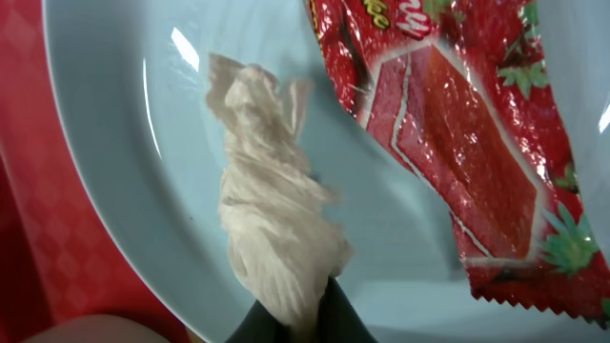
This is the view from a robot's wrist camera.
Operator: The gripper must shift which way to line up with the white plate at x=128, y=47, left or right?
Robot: Measured against the claw, the white plate at x=128, y=47 lies left.
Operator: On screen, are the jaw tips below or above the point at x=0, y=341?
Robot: The jaw tips appear above the point at x=0, y=341 in the frame.
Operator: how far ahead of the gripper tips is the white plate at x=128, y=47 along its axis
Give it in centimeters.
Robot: Along the tool axis, the white plate at x=128, y=47 sits beyond the tool tip by 2.7 cm.
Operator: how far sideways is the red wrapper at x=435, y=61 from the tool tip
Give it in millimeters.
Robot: Measured left/right from the fingertips, the red wrapper at x=435, y=61 sits 31 mm to the right.
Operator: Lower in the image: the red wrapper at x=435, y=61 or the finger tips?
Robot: The finger tips are lower in the image.
